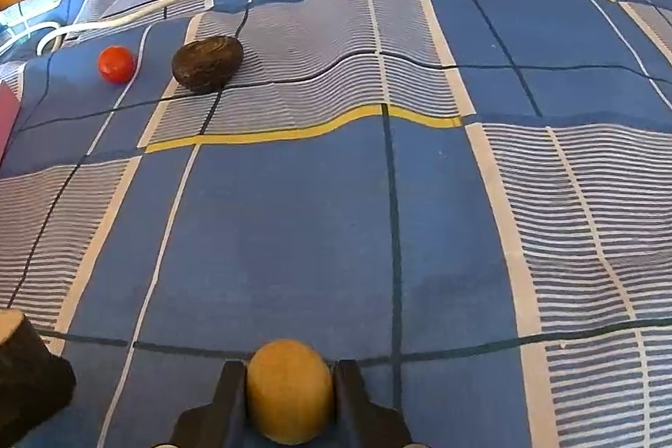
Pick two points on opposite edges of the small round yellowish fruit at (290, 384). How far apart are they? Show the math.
Actual size ≈ 2.9 cm
Opposite edges: (288, 338), (293, 446)
Size in pixels = sqrt((293 - 288)^2 + (446 - 338)^2) = 108 px
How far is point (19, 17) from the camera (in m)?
0.41
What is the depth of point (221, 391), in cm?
10.2
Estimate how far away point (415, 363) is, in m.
0.12
